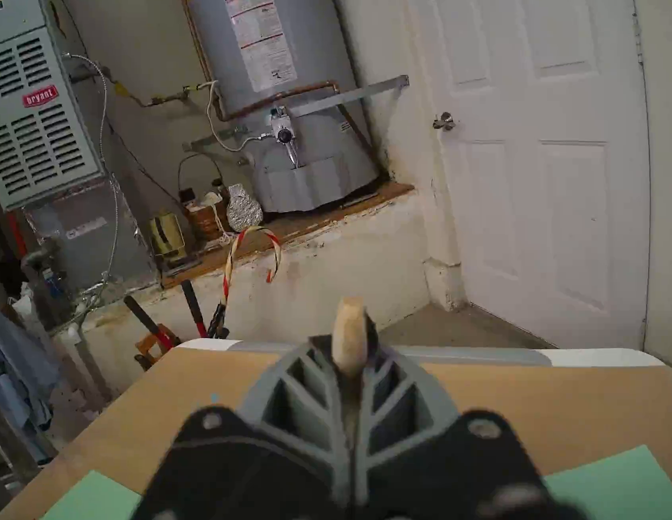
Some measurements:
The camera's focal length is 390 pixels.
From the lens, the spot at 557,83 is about 94 cm away.
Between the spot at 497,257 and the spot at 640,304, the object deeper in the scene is the spot at 497,257.
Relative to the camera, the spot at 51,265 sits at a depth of 137 cm.
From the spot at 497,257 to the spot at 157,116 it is 175 cm.
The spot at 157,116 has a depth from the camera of 188 cm.
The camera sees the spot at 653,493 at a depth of 23 cm.
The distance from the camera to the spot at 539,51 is 95 cm.
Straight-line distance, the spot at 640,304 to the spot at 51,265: 195 cm.
